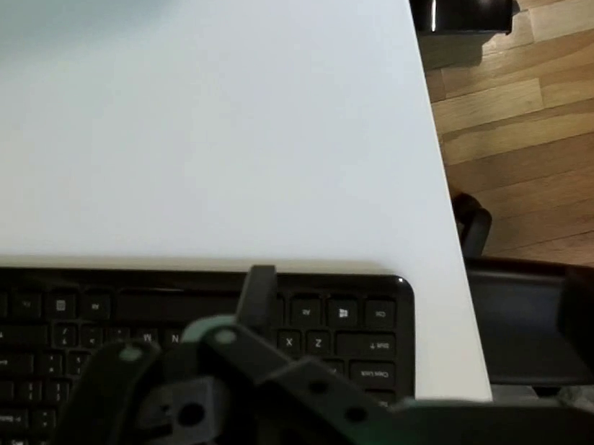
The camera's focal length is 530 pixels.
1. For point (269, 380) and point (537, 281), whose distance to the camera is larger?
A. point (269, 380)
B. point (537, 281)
B.
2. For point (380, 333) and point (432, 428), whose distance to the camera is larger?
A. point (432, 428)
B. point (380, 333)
B.
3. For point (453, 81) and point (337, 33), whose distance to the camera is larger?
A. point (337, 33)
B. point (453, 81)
B.
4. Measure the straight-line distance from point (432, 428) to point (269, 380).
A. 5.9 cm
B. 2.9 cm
B.
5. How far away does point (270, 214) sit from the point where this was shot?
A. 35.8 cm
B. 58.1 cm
A.
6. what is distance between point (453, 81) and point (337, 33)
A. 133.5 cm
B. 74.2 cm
B.
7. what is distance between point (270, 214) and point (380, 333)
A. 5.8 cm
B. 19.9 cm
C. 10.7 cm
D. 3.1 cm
C.
